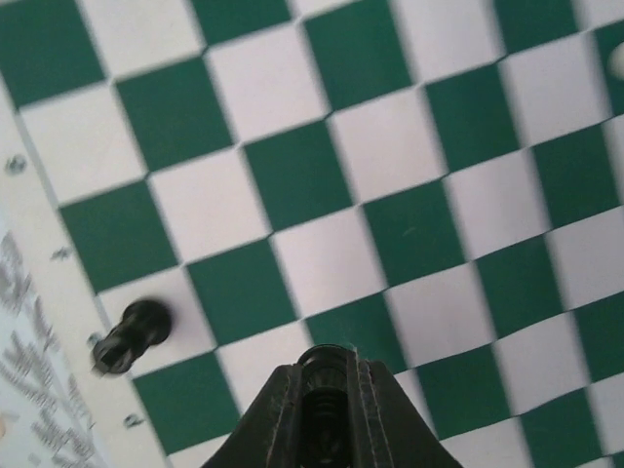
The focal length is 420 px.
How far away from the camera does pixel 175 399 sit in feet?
0.569

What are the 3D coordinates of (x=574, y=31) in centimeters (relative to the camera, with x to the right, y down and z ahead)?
(10.6, -8.1, 16.5)

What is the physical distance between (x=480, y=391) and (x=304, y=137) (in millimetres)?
132

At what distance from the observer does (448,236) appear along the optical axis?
17.1cm

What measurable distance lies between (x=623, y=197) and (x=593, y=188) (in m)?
0.015

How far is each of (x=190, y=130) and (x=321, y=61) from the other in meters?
0.057

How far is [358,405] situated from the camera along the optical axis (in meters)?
0.065

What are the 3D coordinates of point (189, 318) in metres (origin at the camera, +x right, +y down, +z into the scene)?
(-0.049, 0.034, 0.170)

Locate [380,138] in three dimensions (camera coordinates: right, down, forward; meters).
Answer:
(0.027, -0.038, 0.166)

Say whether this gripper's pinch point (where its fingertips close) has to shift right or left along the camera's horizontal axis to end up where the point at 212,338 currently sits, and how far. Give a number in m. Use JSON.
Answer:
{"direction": "left", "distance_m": 0.045}

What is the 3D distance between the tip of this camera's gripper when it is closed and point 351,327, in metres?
0.080

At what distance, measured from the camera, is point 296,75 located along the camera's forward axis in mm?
161

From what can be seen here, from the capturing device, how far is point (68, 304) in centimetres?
16.7

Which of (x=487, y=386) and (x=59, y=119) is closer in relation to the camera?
(x=59, y=119)

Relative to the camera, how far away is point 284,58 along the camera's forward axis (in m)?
0.160

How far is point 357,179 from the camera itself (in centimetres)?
16.7

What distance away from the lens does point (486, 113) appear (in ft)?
0.546

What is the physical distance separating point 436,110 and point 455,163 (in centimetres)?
2.2

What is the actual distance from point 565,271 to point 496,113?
7.4cm

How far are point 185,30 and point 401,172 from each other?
98 mm

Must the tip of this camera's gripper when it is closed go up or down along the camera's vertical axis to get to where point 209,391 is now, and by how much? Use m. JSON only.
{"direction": "down", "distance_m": 0.031}

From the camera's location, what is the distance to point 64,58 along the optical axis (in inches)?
6.16

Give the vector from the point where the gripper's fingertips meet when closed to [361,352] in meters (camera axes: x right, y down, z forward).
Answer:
(0.016, 0.015, 0.081)
